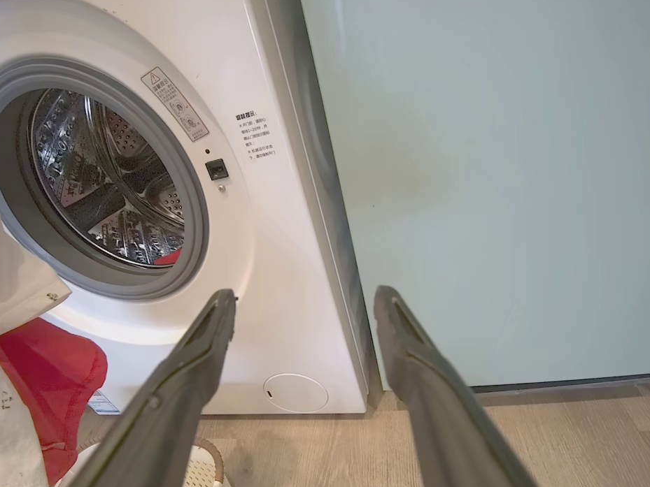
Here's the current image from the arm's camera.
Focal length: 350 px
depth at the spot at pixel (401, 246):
424 mm
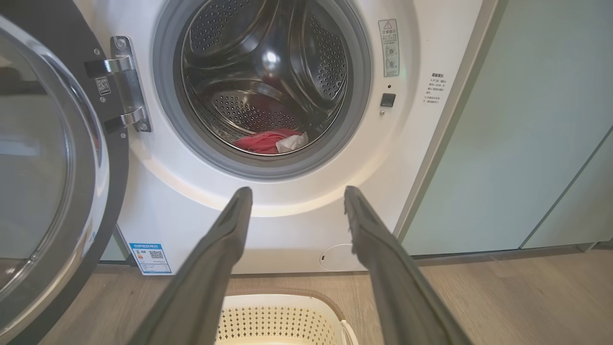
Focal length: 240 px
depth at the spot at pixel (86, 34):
268 mm
